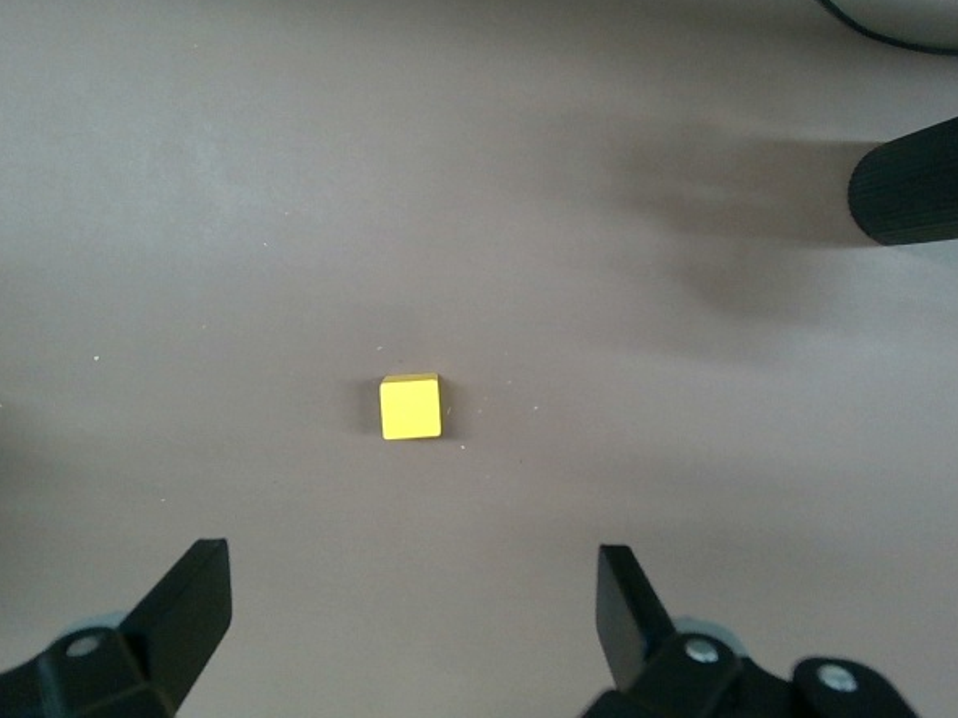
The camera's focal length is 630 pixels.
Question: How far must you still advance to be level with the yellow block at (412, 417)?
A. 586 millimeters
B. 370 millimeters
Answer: B

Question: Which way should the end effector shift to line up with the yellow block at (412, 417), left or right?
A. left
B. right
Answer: A

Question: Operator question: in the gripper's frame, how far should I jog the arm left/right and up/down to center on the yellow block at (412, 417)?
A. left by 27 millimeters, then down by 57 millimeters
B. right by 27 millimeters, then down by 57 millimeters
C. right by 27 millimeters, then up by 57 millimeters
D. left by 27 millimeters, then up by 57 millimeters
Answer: A

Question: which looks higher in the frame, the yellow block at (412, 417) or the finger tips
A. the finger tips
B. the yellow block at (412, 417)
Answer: B

